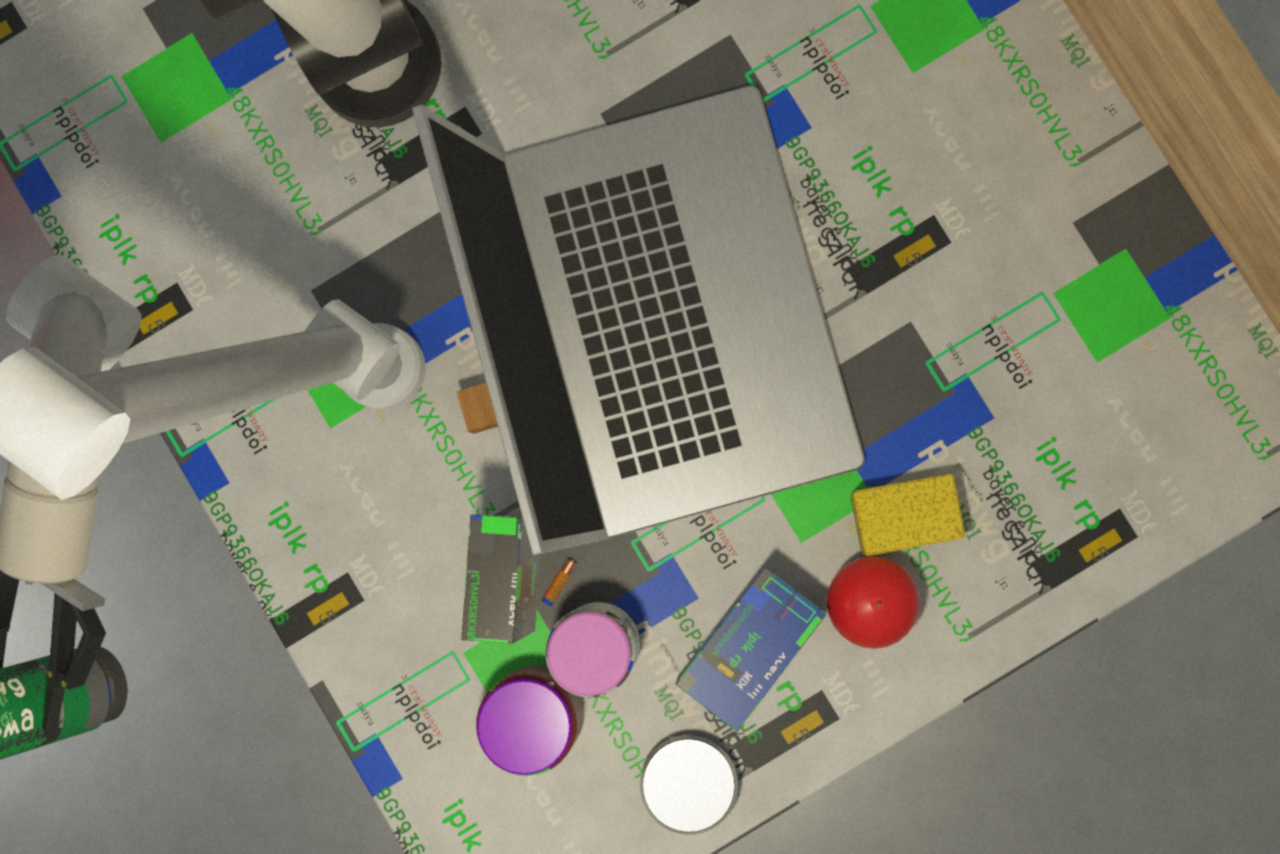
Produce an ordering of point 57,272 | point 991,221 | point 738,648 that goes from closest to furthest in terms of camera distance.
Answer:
point 57,272 → point 738,648 → point 991,221

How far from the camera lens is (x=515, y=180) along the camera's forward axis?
1.48m

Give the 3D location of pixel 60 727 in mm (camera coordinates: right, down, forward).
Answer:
(-407, 211, 1158)

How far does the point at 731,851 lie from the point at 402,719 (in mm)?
930

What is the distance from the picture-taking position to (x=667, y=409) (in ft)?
4.80

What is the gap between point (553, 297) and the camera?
4.835 ft

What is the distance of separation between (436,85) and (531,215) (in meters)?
0.15

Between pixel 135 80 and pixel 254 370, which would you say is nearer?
pixel 254 370

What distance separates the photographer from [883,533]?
1421 mm

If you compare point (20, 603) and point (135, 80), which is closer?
point (135, 80)

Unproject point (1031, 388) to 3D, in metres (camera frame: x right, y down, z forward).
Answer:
(0.348, -0.034, 1.463)

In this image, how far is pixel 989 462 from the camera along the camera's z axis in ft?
4.79

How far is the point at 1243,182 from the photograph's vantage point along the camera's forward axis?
53.05 inches

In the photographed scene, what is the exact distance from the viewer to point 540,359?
4.594 feet

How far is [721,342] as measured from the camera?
146.5 centimetres

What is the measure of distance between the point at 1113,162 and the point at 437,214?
0.61m

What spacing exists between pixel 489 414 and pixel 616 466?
122mm
